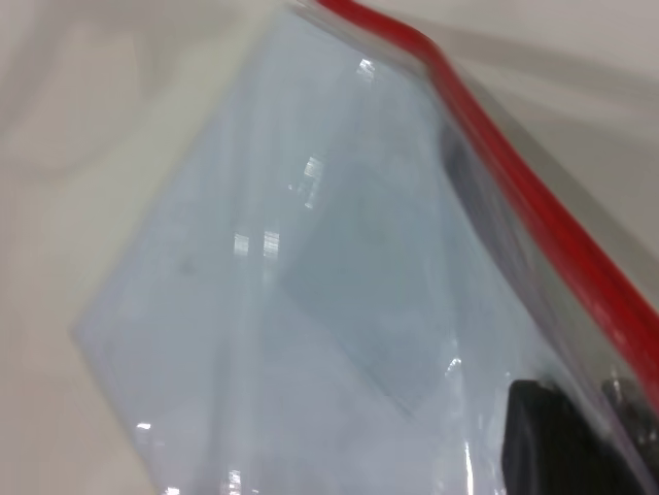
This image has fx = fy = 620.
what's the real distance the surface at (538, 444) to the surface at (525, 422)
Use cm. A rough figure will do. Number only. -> 1
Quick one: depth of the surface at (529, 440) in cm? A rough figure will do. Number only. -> 10
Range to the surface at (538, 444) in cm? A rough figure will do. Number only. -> 10
